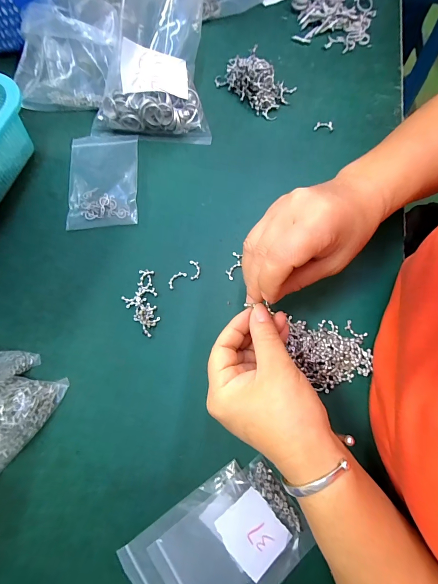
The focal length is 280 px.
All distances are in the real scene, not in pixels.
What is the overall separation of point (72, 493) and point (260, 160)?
0.39 m

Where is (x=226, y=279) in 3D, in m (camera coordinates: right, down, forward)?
(0.008, -0.013, 0.298)

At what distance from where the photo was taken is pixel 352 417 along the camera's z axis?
0.26m

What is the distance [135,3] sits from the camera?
374 millimetres

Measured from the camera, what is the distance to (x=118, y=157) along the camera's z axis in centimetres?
33.5

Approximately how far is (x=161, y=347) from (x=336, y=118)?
334 millimetres

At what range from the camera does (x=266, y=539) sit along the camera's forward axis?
23.3cm

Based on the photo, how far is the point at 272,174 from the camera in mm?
333

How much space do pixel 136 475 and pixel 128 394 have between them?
2.76 inches

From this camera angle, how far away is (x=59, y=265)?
309 millimetres

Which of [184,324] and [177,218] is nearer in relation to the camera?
[184,324]

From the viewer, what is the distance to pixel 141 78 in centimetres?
30.8

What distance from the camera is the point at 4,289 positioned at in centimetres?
30.5

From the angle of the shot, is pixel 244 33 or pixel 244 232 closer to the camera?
pixel 244 232

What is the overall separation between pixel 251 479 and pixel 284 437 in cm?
10.6

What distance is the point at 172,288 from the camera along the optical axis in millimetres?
298

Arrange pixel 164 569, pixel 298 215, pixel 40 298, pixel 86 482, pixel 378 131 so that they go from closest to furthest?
pixel 298 215 → pixel 164 569 → pixel 86 482 → pixel 40 298 → pixel 378 131

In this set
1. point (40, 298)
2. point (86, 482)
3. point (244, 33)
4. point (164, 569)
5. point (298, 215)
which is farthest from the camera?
point (244, 33)

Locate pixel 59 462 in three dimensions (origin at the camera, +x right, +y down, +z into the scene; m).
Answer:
(-0.146, 0.156, 0.259)

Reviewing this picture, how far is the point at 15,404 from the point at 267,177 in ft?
1.13

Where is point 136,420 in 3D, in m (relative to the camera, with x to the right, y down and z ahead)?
(-0.078, 0.121, 0.268)

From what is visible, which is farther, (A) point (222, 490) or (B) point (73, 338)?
(B) point (73, 338)

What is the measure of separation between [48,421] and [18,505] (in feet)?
0.24
